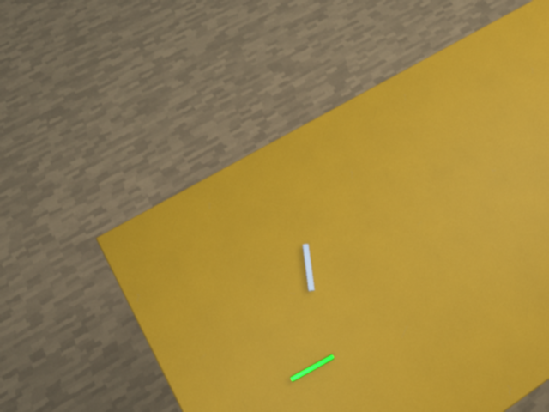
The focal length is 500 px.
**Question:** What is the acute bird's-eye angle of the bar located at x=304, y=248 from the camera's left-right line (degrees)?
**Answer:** 84

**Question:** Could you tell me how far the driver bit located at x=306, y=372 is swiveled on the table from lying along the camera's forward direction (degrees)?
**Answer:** 64

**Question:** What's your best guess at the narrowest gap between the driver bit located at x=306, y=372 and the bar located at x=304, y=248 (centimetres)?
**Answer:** 9.6

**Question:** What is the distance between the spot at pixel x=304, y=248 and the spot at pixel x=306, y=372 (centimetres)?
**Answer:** 18.3

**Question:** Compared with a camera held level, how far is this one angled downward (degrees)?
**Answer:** 69

